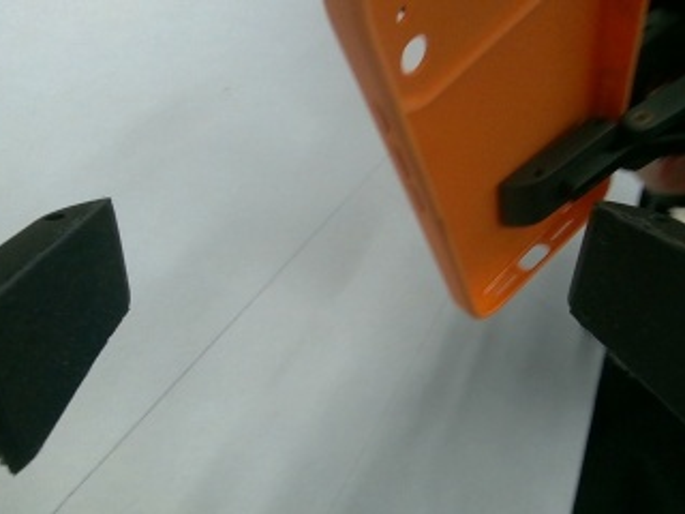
i need the depth for the orange phone case at (x=495, y=129)
I need it in meters. Use a full sentence.
The distance from the camera to the orange phone case at (x=495, y=129) is 0.135 m.
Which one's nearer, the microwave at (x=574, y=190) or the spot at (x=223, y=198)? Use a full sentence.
I don't see a microwave.
